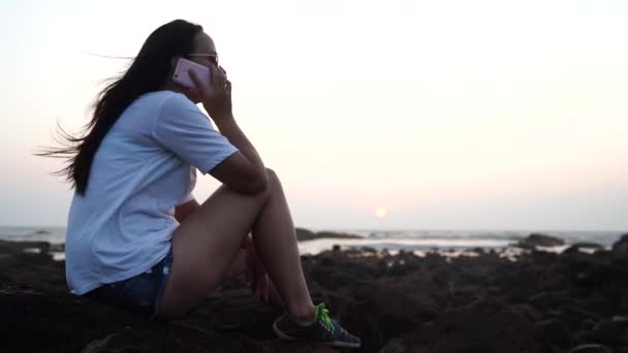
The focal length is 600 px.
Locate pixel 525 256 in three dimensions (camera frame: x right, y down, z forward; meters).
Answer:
(6.60, 2.50, 18.69)

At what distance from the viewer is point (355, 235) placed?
57.2 metres

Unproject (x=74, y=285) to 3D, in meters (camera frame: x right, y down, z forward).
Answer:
(-1.11, 0.51, 2.77)

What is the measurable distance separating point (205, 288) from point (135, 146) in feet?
2.37

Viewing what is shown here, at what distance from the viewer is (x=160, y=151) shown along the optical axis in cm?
274

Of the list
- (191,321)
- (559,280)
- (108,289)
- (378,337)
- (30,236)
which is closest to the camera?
(108,289)

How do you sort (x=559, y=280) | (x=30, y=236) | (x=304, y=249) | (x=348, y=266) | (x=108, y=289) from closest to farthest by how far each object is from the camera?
(x=108, y=289)
(x=559, y=280)
(x=348, y=266)
(x=304, y=249)
(x=30, y=236)

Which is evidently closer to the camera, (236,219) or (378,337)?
(236,219)

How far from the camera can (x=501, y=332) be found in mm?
4094

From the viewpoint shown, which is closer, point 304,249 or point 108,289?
point 108,289

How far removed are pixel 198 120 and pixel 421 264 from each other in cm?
1331

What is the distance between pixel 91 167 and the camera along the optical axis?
2.70m

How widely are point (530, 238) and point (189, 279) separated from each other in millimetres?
37867

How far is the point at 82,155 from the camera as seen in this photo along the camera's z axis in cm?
275

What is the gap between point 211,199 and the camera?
284cm

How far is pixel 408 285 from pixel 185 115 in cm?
792

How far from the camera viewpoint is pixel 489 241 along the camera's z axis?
44312mm

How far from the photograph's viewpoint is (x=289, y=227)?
2.96 meters

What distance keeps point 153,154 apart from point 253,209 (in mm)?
527

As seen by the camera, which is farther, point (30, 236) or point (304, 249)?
point (30, 236)

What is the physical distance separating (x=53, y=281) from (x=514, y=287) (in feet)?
25.1

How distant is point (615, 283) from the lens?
8.76 m

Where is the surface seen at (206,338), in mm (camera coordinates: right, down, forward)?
(-492, 736, 2725)
